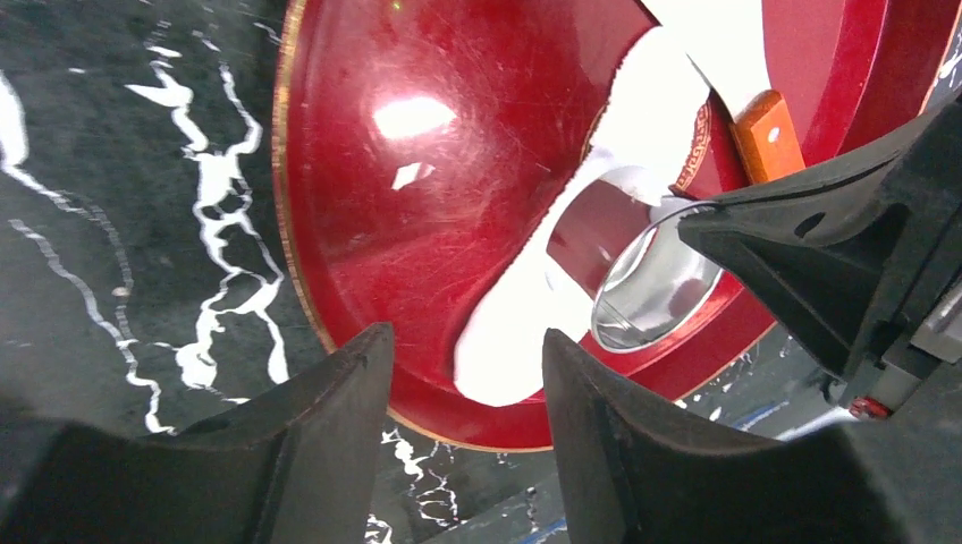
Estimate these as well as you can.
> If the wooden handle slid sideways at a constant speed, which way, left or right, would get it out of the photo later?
Left.
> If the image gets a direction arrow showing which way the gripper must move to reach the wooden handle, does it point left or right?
Right.
